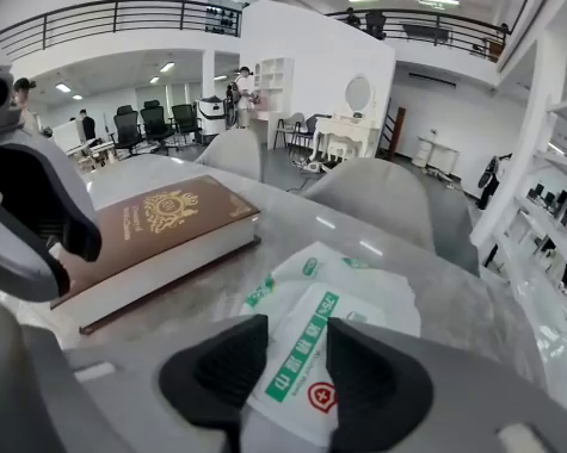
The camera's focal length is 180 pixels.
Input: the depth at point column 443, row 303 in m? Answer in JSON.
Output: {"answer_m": 0.16}
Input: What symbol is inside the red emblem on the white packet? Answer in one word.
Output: Cross
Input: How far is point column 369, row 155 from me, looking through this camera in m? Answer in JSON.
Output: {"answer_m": 2.76}
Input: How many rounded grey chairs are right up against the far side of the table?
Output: There are two rounded grey chairs against the far side of the table.
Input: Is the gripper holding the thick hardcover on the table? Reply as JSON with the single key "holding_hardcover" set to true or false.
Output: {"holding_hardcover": false}
